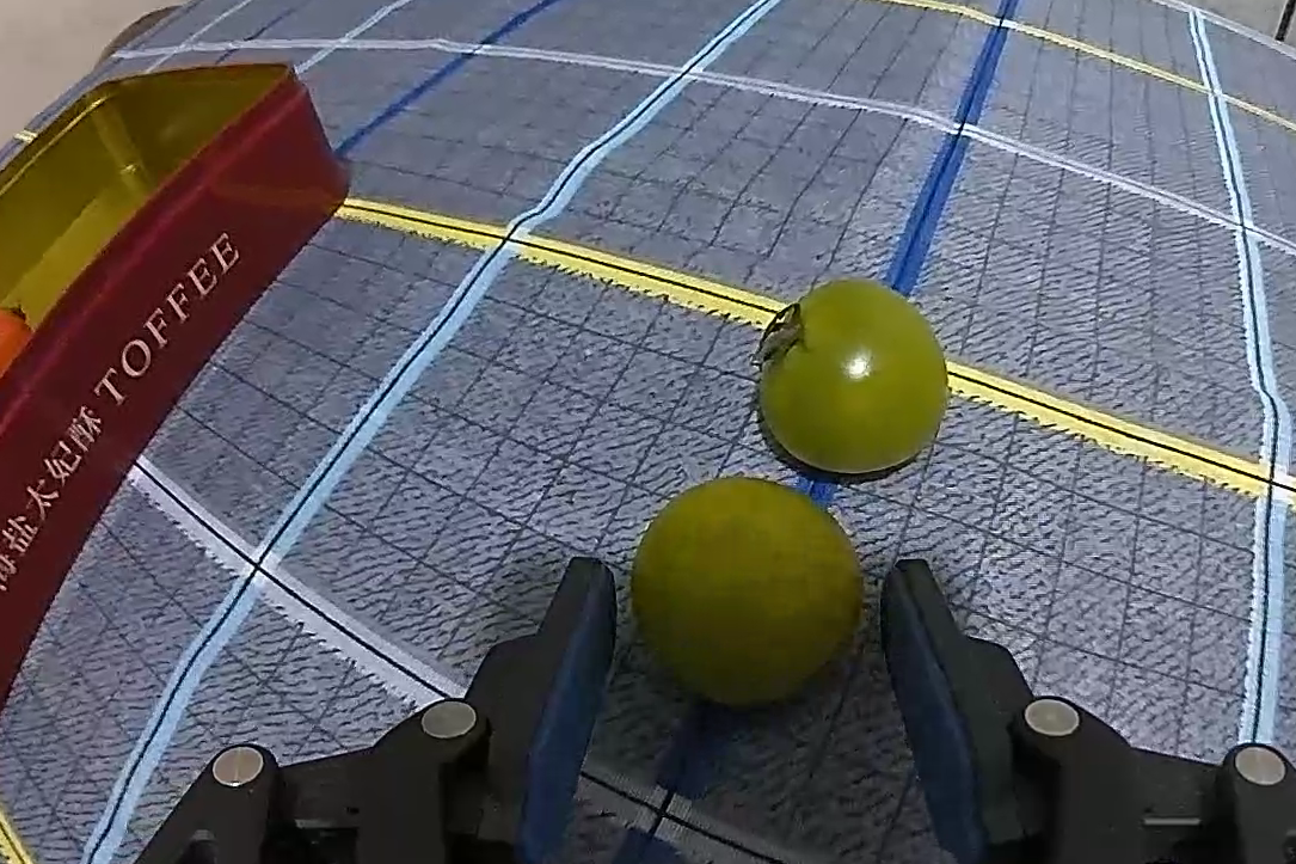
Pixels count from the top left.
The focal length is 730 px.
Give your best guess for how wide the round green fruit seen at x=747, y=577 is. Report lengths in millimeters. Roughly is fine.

34

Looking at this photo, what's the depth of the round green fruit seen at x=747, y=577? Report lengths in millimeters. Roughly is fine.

101

